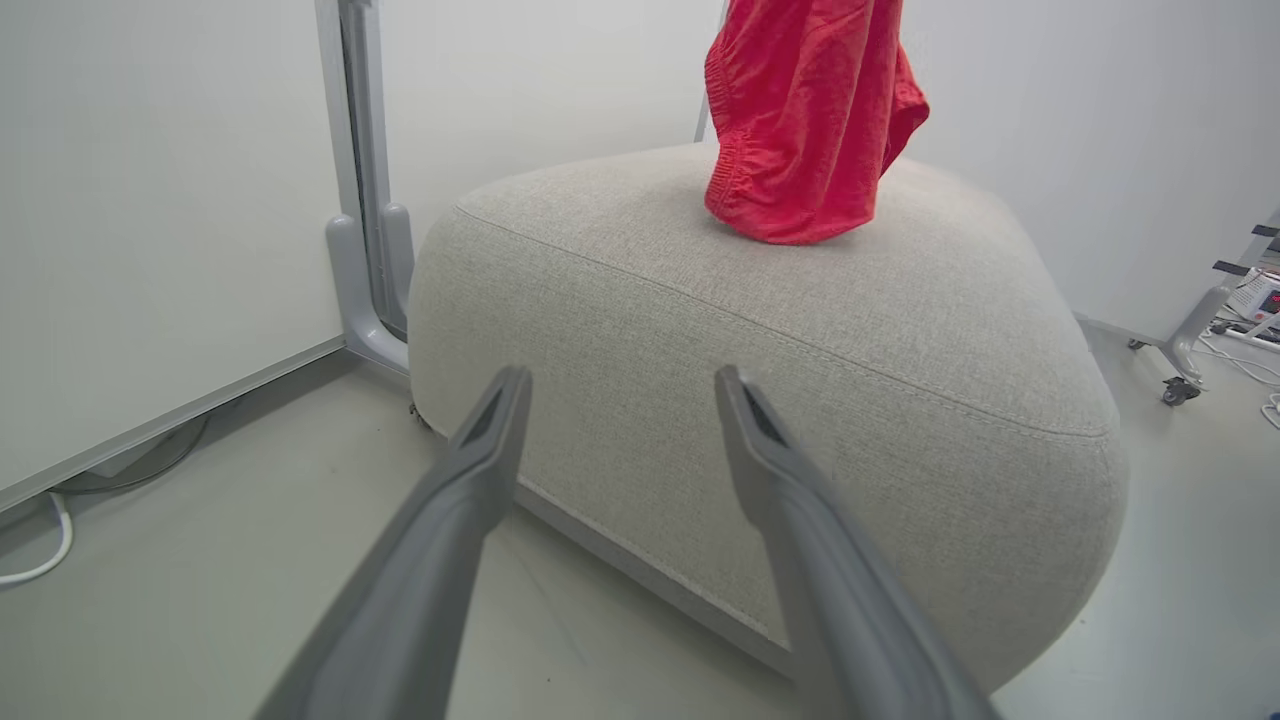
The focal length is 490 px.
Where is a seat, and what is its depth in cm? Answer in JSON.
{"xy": [850, 331], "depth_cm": 29.4}
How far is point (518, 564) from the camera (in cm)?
50.2
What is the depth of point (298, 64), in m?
0.485
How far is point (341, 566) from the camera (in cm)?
47.1
